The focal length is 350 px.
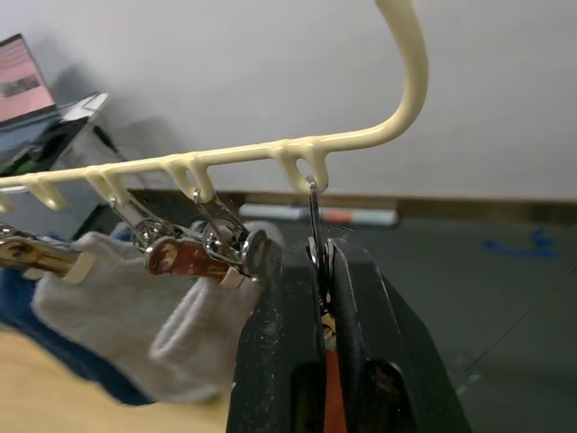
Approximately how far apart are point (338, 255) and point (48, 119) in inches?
48.56

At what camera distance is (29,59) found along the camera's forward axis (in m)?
0.991

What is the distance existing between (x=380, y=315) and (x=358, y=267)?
1.4cm

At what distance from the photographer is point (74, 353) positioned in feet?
0.775

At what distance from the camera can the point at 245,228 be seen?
13.3cm

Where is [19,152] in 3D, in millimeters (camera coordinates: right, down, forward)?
(-728, -163, 942)

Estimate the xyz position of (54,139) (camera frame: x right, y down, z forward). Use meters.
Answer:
(-0.628, -0.199, 0.937)

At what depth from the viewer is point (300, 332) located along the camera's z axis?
64 mm

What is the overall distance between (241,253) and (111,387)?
0.208 metres

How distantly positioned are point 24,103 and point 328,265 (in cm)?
130.7

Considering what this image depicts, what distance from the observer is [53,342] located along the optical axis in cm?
22.8

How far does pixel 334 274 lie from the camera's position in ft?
0.286

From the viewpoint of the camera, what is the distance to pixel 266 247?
131 mm

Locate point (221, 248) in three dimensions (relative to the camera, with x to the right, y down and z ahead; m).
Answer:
(-0.025, 0.013, 0.132)

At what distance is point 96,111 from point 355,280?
1.101 m

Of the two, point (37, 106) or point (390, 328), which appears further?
point (37, 106)

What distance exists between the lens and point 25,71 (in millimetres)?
1011

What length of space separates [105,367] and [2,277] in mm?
93

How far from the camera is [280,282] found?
7.6 centimetres
